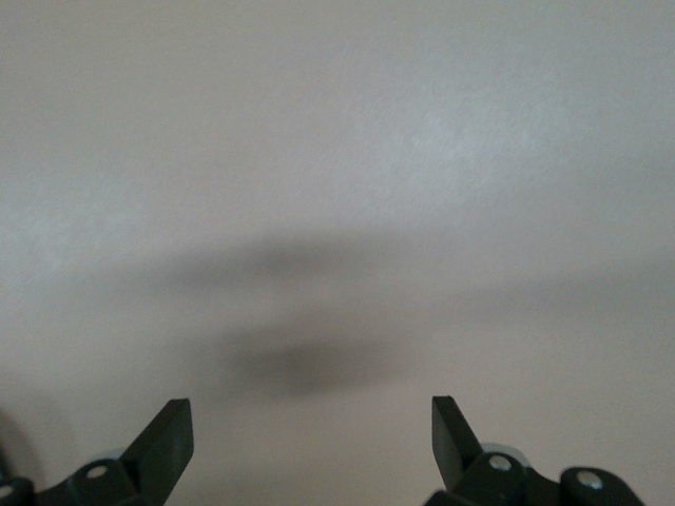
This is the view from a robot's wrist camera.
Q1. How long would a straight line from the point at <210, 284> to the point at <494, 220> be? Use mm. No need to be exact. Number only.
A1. 213

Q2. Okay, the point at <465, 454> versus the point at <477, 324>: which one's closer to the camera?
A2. point at <465, 454>

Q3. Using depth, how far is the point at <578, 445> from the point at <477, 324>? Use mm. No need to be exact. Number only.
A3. 125

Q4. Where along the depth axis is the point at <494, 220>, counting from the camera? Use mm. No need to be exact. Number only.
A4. 288

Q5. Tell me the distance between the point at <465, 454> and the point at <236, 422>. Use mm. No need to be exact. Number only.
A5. 252

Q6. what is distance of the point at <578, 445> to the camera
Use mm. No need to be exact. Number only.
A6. 308

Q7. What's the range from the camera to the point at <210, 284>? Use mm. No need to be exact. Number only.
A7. 308

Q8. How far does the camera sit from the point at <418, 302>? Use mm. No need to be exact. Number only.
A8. 300

